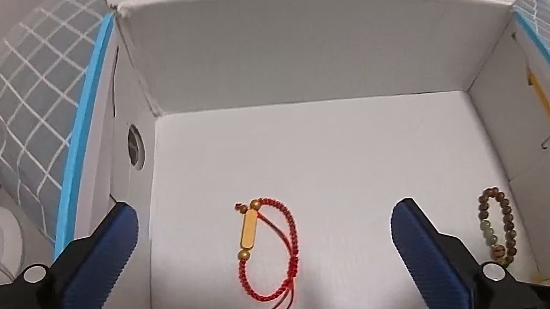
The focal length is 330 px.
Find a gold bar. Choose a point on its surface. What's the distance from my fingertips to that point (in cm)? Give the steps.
Where the fingertips would meet: at (262, 204), depth ≈ 13.1 cm
Gold bar: at (249, 224), depth ≈ 23.0 cm
Forward = object depth - fingertip depth = 23.0 - 13.1 = 9.9 cm
Right of the fingertips ≈ -1.0 cm
Down from the fingertips ≈ 4.2 cm
Total distance = √(forward² + right² + down²) = √(9.9² + (-1.0)² + 4.2²) = 10.8 cm
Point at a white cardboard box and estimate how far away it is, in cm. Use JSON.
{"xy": [333, 101], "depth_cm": 30.1}
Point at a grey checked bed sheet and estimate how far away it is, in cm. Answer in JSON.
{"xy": [11, 120], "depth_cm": 29.2}
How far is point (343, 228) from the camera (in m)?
0.23
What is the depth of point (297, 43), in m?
0.24
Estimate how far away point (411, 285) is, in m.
0.20
